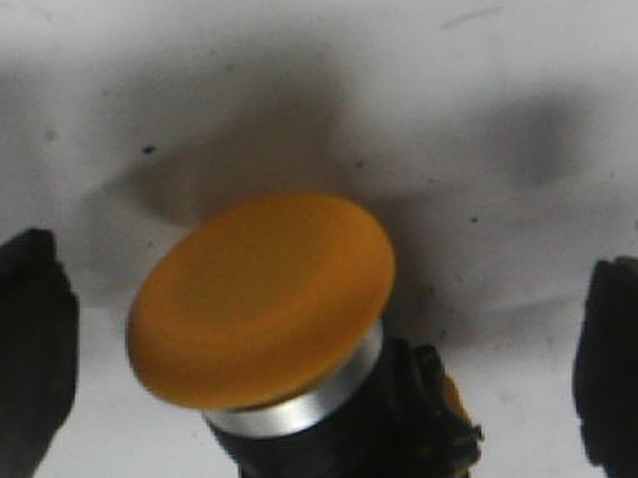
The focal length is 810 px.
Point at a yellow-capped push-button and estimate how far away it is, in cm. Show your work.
Pixel: (267, 297)
Edge pixels: (142, 382), (379, 224)
Size in pixels = √((379 - 142)² + (382 - 224)²) = 285 px
Physical size ≈ 3.8 cm
Distance from the camera = focal length × physical size / size in pixels = 810 × 3.8 / 285 = 10.8 cm
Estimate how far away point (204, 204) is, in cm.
13.0
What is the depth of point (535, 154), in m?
0.136
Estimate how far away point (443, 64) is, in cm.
12.8
